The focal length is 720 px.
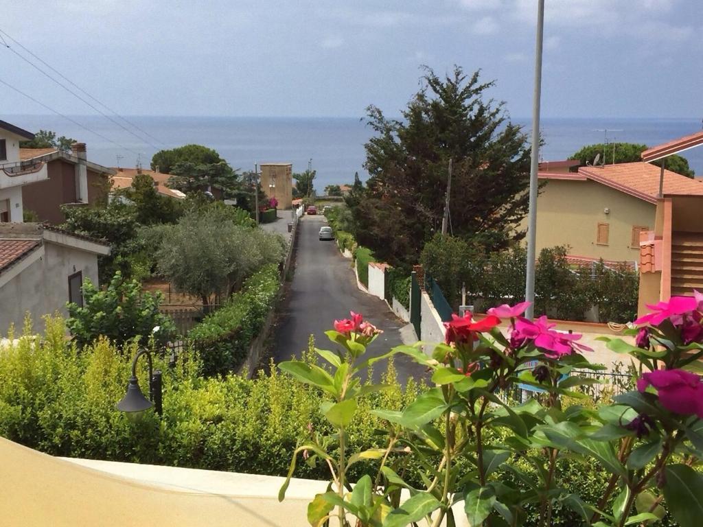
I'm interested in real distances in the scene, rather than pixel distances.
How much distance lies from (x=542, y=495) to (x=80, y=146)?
4255 centimetres

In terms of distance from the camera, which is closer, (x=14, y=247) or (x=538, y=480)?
(x=538, y=480)

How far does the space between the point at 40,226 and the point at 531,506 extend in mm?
15444

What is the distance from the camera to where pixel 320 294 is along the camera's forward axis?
35.6 metres

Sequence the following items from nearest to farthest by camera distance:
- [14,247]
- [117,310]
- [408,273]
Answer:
[117,310] < [14,247] < [408,273]

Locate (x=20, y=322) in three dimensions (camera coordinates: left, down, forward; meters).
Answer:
(7.41, 1.33, 16.20)

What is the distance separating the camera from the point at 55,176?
40.3 meters

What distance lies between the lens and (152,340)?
8.52 m

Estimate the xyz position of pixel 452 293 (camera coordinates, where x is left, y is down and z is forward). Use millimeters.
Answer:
(-3348, 994, 24109)

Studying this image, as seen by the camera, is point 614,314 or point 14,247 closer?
point 14,247

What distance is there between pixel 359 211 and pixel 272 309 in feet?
24.2

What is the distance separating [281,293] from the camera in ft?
115

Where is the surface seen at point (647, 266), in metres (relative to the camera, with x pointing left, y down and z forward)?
(-6.49, 0.07, 15.87)

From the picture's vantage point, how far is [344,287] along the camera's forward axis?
38562 mm

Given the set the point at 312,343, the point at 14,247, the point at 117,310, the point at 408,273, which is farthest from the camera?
the point at 408,273

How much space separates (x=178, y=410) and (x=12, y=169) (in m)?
28.6

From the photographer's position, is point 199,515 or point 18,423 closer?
point 199,515

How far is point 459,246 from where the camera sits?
2397cm

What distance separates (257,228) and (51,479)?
3330 cm

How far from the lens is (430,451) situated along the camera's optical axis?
2.83 m

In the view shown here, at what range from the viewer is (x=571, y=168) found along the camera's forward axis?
155ft

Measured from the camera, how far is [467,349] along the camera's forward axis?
235 cm

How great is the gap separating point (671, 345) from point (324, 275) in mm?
40894
